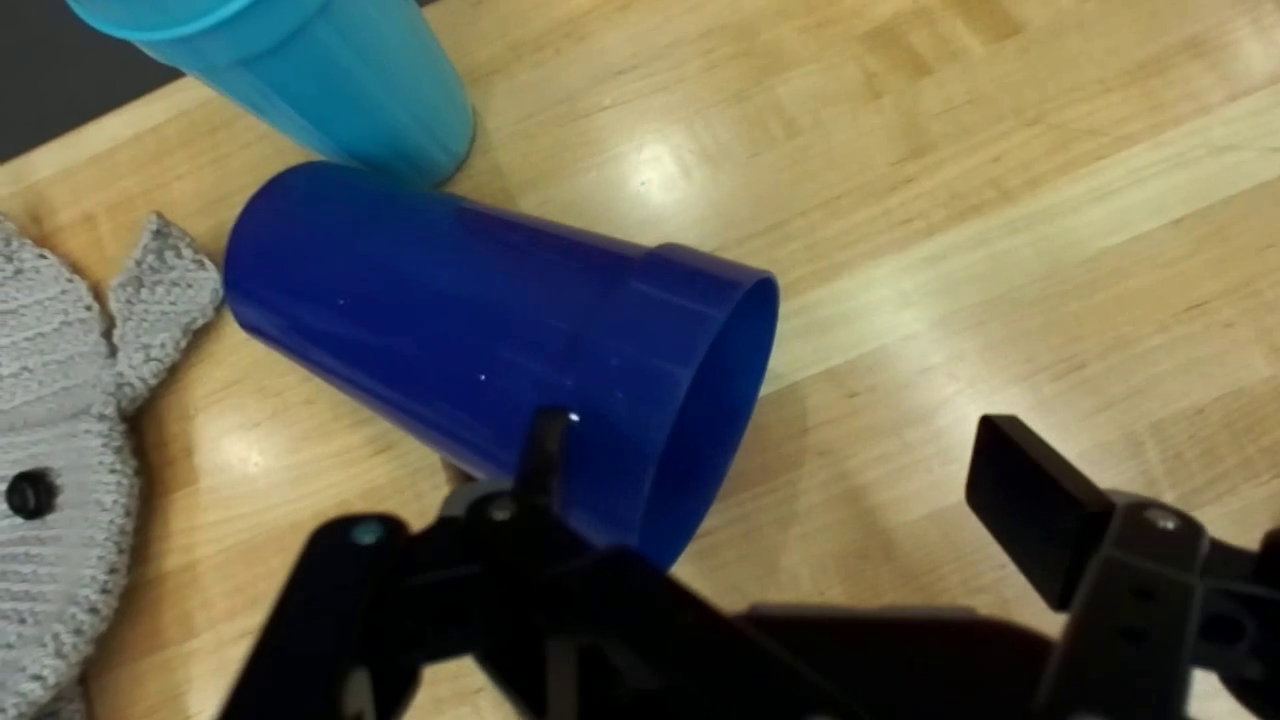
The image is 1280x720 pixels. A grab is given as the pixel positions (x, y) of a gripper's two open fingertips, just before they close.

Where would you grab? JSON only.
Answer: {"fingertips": [[125, 234], [191, 321]]}

